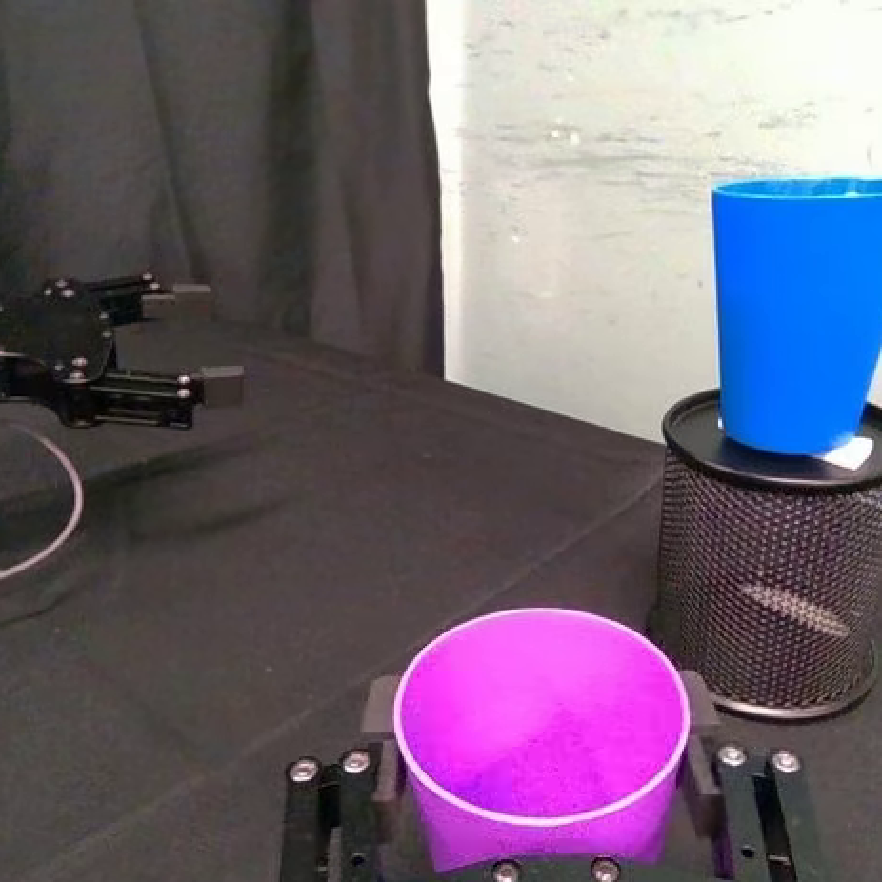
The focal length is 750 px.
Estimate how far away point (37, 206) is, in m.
0.71
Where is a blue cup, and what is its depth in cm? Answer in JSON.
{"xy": [810, 248], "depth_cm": 20.8}
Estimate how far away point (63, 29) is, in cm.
67.5
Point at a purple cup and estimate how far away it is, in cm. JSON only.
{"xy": [543, 719], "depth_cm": 16.9}
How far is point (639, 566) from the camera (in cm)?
36.8
